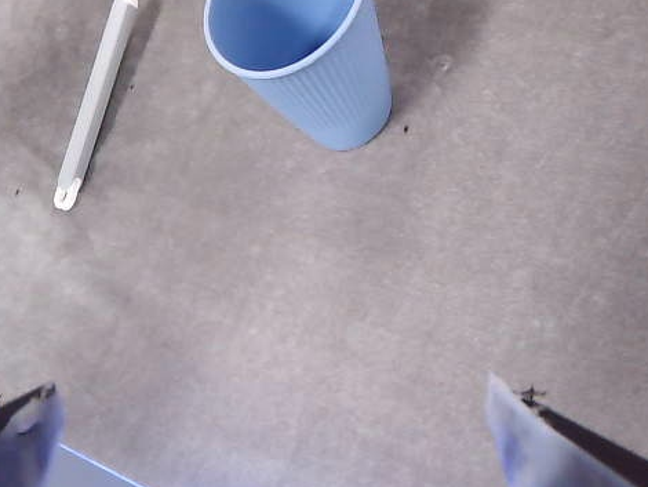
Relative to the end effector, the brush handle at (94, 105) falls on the left.
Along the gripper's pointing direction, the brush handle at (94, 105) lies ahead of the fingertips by 35 centimeters.
